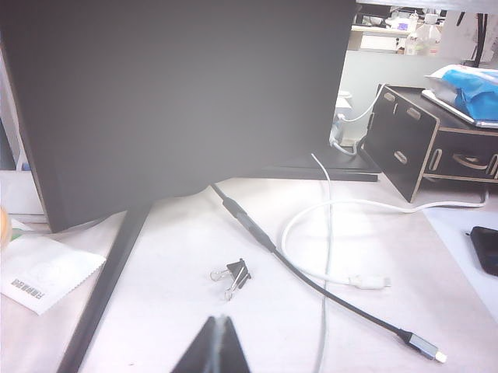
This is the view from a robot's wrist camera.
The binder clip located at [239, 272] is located 22.6cm from the end effector's fingertips.
